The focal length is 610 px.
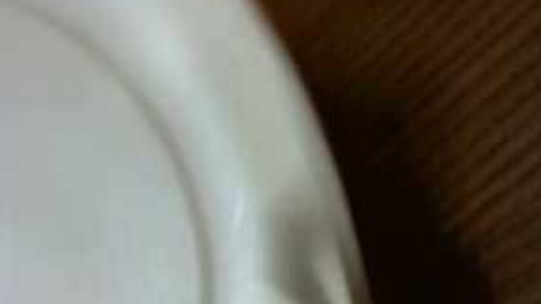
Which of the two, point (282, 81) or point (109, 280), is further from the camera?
point (109, 280)

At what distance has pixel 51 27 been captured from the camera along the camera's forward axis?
0.415 feet

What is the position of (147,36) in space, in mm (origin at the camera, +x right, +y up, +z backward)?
(-23, 22, -120)

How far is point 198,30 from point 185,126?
0.061ft

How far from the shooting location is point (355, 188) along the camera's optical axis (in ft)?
0.374

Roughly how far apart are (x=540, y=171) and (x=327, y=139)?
1.52 inches

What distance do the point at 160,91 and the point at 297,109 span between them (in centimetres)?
2.8

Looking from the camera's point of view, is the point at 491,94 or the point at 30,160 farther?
the point at 30,160

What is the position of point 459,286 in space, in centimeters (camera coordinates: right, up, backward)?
(3.6, -2.5, -11.1)

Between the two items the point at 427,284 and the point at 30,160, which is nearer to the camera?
the point at 427,284

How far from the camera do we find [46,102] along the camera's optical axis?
131 mm

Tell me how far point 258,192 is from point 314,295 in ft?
0.076

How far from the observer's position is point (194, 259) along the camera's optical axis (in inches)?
4.97

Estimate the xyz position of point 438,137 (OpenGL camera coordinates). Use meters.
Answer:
(0.030, 0.002, -0.107)

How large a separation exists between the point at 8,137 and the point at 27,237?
0.022m

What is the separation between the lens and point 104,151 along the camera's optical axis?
0.128 m

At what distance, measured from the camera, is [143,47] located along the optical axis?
4.75 inches

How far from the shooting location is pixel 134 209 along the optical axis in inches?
5.07

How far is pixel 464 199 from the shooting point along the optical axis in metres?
0.107

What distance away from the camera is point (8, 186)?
0.139 metres
